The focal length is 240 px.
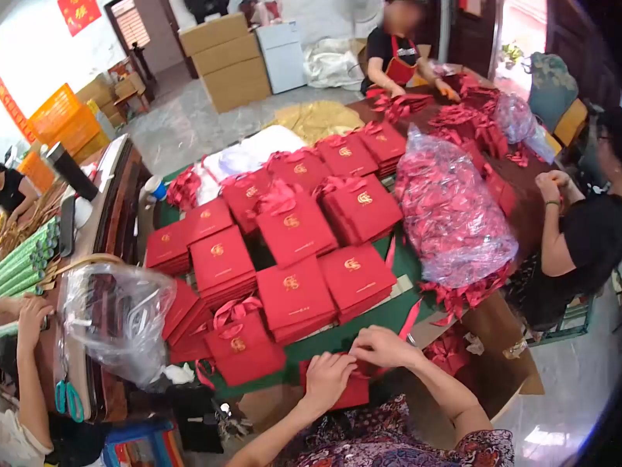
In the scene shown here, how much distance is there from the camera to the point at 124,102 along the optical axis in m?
2.08

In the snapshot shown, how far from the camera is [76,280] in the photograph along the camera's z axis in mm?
327

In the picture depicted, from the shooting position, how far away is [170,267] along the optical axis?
1.821ft

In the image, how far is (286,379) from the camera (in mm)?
466

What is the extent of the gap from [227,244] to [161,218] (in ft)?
1.23

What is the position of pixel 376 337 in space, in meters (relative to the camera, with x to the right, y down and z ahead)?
(0.130, 0.198, 0.420)

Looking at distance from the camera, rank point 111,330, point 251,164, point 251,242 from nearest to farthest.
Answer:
point 111,330
point 251,242
point 251,164

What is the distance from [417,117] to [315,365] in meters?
0.86

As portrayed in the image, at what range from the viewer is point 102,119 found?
1.90m

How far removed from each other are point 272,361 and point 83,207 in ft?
2.10

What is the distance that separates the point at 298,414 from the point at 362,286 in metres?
0.29

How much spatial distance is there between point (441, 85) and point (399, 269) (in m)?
1.02

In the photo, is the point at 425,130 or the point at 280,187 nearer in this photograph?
the point at 280,187

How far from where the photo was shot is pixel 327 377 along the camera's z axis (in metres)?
0.36

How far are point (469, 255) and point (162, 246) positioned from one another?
0.80 m

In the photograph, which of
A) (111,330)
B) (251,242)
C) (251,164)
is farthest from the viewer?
(251,164)

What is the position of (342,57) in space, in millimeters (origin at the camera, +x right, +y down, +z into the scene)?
(367, -1697, 1857)

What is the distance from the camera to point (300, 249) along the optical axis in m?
0.54

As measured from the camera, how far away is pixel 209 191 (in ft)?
2.44

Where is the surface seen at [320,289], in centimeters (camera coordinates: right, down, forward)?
(2.1, 11.8, 50.5)

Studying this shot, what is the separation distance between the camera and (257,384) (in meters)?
0.46

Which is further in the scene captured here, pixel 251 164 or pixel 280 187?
pixel 251 164

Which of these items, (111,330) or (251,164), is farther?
(251,164)
